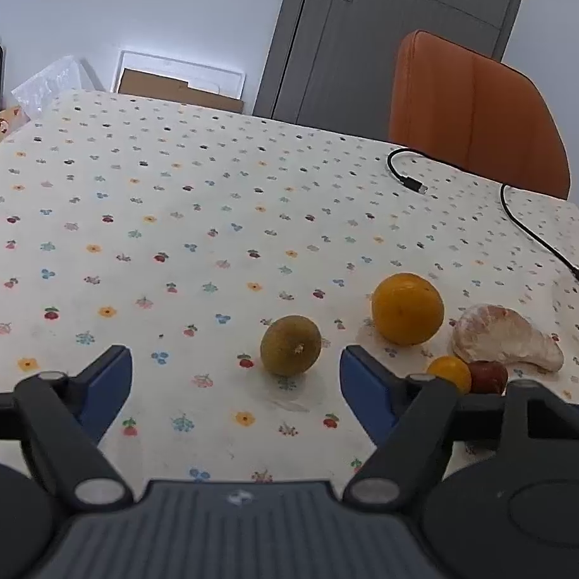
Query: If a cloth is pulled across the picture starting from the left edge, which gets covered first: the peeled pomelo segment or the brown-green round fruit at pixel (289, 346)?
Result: the brown-green round fruit
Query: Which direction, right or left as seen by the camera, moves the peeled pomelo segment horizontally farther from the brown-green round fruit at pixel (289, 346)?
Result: right
